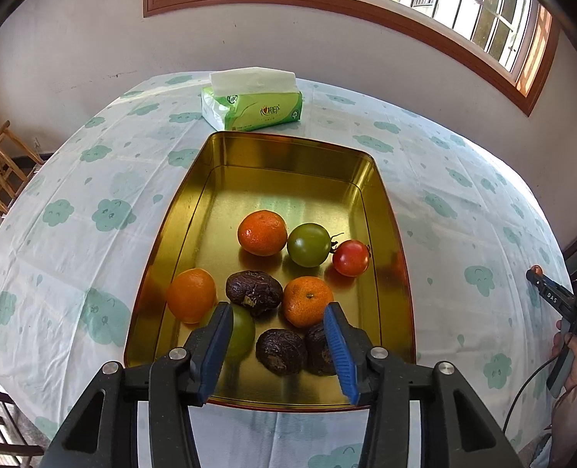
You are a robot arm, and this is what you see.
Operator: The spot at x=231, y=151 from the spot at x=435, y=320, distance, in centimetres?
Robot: About 27.7 centimetres.
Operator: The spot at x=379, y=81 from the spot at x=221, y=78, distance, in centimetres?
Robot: About 64.1 centimetres.
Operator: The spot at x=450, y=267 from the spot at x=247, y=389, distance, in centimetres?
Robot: About 24.8 centimetres.
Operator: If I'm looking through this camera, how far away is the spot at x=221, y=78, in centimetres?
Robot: Its depth is about 26.0 centimetres.
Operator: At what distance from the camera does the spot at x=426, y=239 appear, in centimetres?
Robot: About 24.9 centimetres.
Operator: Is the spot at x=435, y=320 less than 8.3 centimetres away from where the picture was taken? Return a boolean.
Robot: false
